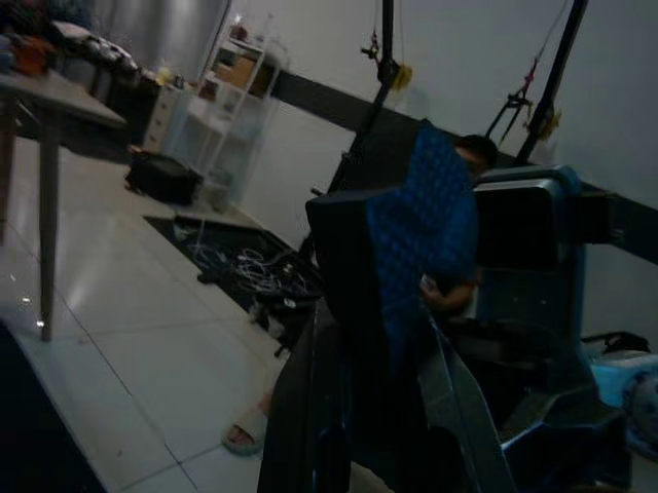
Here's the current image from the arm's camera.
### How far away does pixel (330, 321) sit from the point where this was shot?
~79 millimeters

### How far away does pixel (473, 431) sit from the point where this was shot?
~65 millimeters

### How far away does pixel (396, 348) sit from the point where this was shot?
~74 millimeters

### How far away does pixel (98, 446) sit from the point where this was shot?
~1002 millimeters

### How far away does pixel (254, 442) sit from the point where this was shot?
~1175 millimeters

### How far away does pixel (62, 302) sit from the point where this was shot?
~1425 millimeters

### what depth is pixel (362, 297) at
~73 millimeters

